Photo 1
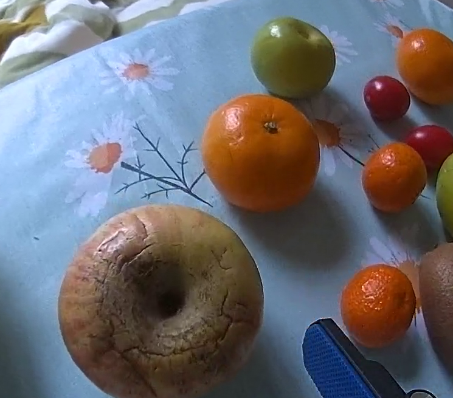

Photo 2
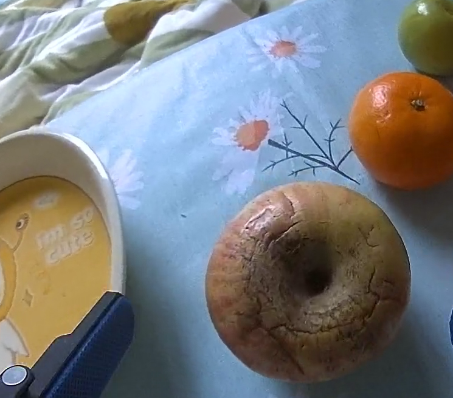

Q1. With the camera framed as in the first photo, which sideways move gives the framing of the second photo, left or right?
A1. left

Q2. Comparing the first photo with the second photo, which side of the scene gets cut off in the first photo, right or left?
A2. left

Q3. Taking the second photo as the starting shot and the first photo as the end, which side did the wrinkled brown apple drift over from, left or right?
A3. right

